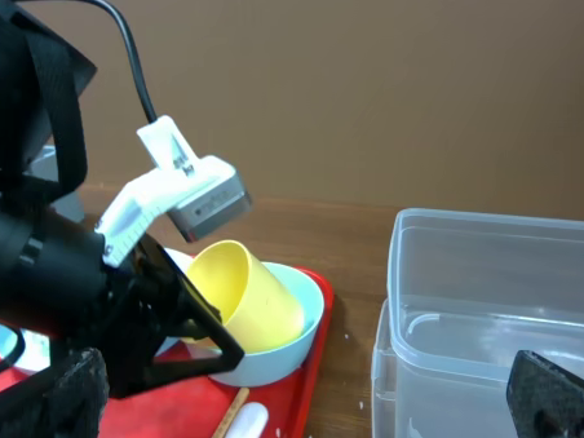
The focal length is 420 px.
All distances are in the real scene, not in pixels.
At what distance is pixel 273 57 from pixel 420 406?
18.73 inches

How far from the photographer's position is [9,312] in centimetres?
18.7

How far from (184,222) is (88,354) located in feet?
0.418

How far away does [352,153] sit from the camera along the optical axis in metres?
0.600

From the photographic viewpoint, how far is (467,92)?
530 mm

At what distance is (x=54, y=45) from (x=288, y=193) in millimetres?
492

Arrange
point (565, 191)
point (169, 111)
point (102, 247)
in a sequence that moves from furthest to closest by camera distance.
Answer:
point (169, 111)
point (565, 191)
point (102, 247)

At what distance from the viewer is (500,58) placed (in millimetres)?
505

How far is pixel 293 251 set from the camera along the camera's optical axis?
51.1cm

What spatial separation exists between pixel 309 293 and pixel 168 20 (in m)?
0.442

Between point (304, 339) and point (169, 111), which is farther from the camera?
point (169, 111)

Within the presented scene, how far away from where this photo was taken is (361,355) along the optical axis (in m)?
0.353

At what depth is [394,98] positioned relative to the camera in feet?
1.819

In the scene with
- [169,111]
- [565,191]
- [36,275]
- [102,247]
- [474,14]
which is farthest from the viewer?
[169,111]

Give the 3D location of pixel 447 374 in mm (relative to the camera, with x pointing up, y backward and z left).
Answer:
(-77, -204, -77)

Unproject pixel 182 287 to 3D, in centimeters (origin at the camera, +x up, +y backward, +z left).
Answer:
(-3.6, -22.6, 5.8)

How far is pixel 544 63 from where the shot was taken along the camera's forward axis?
49.5 centimetres

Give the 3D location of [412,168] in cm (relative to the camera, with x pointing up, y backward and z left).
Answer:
(7.2, -58.9, -17.2)

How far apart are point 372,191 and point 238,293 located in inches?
13.45

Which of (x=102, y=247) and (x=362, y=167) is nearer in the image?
(x=102, y=247)

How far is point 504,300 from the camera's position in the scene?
14.85 inches

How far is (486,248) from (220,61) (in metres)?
0.432

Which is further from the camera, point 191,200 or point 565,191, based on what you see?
point 565,191
